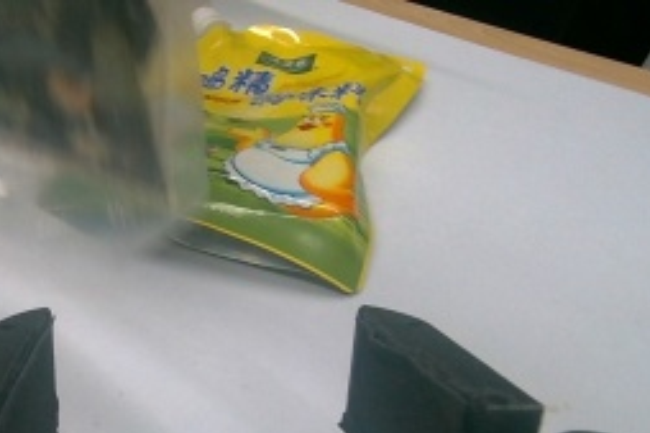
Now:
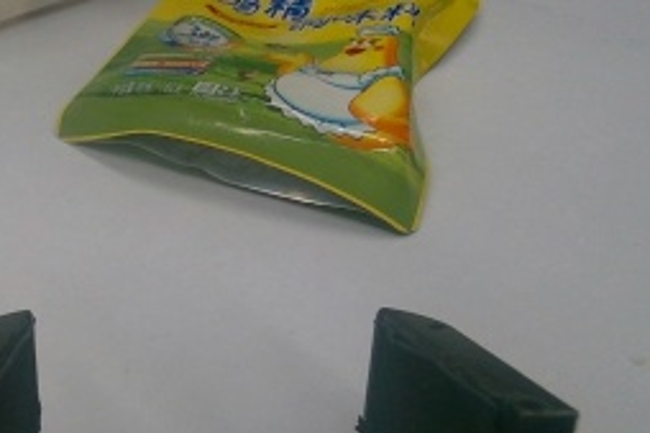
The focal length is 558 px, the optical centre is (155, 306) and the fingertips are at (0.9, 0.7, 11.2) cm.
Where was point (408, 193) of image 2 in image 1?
[353, 257]
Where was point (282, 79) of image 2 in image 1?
[240, 154]
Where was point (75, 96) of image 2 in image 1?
[57, 168]
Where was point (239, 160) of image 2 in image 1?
[199, 227]
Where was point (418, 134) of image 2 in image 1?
[363, 203]
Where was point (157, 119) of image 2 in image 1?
[127, 190]
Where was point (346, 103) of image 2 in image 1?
[296, 176]
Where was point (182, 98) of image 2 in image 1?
[150, 172]
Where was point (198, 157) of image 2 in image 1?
[163, 224]
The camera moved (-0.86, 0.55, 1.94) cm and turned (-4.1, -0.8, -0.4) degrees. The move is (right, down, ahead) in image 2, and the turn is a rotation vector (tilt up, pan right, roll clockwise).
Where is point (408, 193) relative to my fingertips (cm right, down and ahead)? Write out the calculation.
Match in image 1: (353, 257)
Lens distortion: small
Corrected for the turn = (353, 257) rotated by (4.1, 0.8, 0.4) degrees = (364, 218)
Parallax in x = 364 - 408 = -44 px
Pixels from centre = 364 - 155 = 209 px
Depth = (focal length * move right - pixels from centre * move ahead) / parallax = (558 * (-0.86) - 209 * 1.94) / (-44) = (-479.88 - 405.46) / (-44) = -885.34 / (-44) = 20.1 cm
Right of the camera = (x - centre x) * depth / focal length = (408 - 155) * 20.1 / 558 = 9.1 cm
Down from the camera = (y - centre y) * depth / focal length = (193 - 306) * 20.1 / 558 = -4.1 cm
Offset = (right, down, depth) - fingertips = (9.1, -4.1, 20.1) - (0.9, 0.7, 11.2) = (8.2, -4.8, 8.9) cm
Between the fingers? no
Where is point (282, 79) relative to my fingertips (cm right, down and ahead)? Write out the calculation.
Match in image 1: (240, 154)
Lens distortion: small
Corrected for the turn = (240, 154) rotated by (4.1, 0.8, 0.4) degrees = (251, 110)
Parallax in x = 251 - 282 = -31 px
Pixels from centre = 251 - 155 = 96 px
Depth = (focal length * move right - pixels from centre * move ahead) / parallax = (558 * (-0.86) - 96 * 1.94) / (-31) = (-479.88 - 186.24) / (-31) = -666.12 / (-31) = 21.5 cm
Right of the camera = (x - centre x) * depth / focal length = (282 - 155) * 21.5 / 558 = 4.9 cm
Down from the camera = (y - centre y) * depth / focal length = (79 - 306) * 21.5 / 558 = -8.7 cm
Offset = (right, down, depth) - fingertips = (4.9, -8.7, 21.5) - (0.9, 0.7, 11.2) = (4.0, -9.4, 10.3) cm
Between the fingers? no
